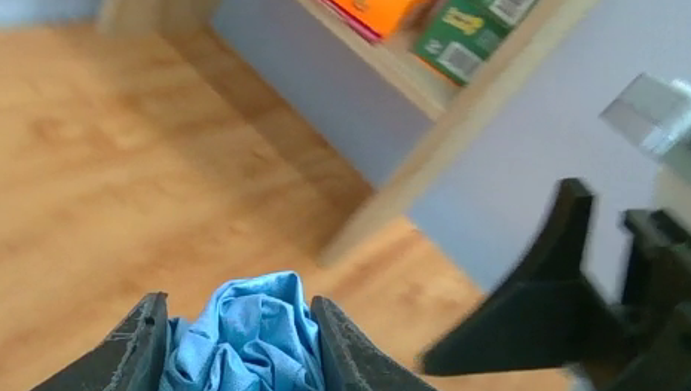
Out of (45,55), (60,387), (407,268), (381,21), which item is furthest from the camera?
(407,268)

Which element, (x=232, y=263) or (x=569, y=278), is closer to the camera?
(x=569, y=278)

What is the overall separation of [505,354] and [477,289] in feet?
1.609

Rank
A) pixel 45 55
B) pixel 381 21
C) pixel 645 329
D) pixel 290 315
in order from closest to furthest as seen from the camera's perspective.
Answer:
pixel 290 315 → pixel 645 329 → pixel 381 21 → pixel 45 55

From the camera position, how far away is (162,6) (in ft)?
2.608

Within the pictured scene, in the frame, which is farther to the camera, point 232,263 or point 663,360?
point 232,263

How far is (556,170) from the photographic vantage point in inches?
31.38

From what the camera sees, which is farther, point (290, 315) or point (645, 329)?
point (645, 329)

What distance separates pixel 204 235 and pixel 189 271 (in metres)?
0.052

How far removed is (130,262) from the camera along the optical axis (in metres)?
0.540

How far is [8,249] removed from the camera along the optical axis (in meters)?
0.476

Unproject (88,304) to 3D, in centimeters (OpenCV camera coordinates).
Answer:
(-20.5, 8.6, 48.6)

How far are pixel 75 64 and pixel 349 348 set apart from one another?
26.49 inches

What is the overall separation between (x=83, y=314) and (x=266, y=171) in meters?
0.319

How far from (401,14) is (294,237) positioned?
0.251 metres

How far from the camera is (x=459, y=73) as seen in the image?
24.24 inches

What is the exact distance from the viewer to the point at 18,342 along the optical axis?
16.89 inches

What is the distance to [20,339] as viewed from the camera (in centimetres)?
43.1

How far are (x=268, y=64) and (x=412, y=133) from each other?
22.8 centimetres

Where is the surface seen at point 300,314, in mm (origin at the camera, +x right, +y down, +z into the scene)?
(-9, 23, 121)

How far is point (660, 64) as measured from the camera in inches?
28.38

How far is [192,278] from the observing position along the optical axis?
0.569m

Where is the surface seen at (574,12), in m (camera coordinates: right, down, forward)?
(0.195, -0.158, 0.604)
